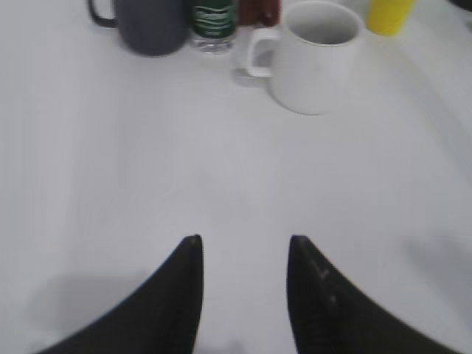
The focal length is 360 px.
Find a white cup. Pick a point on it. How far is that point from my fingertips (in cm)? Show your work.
Where the fingertips would meet: at (243, 259), depth ≈ 12.0 cm
White cup: at (314, 55), depth ≈ 34.5 cm
Forward = object depth − fingertip depth = 34.5 − 12.0 = 22.5 cm
Right of the fingertips ≈ 7.2 cm
Down from the fingertips ≈ -13.5 cm
Total distance = √(forward² + right² + down²) = √(22.5² + 7.2² + (-13.5)²) = 27.2 cm
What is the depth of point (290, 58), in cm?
36.2
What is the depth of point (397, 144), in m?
0.378
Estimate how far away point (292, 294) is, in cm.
10.8
